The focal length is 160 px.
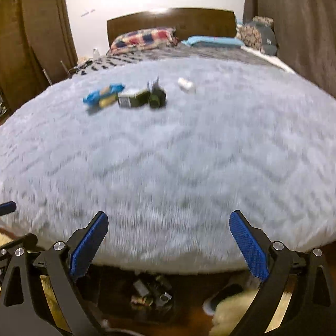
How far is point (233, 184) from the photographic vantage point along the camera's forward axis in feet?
0.499

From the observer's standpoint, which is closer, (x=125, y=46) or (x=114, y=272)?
(x=114, y=272)

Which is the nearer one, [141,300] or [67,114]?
[67,114]

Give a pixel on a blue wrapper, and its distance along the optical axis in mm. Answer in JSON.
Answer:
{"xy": [102, 96], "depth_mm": 299}

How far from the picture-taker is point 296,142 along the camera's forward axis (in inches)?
7.01

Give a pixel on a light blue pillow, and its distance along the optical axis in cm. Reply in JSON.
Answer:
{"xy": [214, 40], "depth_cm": 109.3}

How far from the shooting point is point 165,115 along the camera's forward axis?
0.232 metres

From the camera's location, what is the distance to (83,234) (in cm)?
7.5

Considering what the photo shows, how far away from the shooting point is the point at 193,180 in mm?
159

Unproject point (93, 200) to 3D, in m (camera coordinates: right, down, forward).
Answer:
(-0.082, 0.036, 0.161)

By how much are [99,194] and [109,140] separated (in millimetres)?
82

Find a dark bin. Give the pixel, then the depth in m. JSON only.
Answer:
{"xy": [152, 292], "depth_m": 0.432}

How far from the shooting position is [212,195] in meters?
0.151

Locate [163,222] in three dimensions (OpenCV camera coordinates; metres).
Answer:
(-0.004, 0.054, 0.152)

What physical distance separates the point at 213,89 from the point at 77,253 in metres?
0.344

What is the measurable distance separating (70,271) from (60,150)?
228 mm

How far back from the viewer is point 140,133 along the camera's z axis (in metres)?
0.208

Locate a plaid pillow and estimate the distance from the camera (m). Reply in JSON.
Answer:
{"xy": [141, 38], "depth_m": 1.138}

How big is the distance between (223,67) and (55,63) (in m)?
1.781

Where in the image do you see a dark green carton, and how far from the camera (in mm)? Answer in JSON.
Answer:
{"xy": [134, 99], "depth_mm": 259}

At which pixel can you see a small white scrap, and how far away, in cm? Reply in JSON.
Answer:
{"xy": [185, 85], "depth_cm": 29.3}

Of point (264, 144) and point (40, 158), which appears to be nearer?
point (264, 144)

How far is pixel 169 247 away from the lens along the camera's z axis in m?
0.152
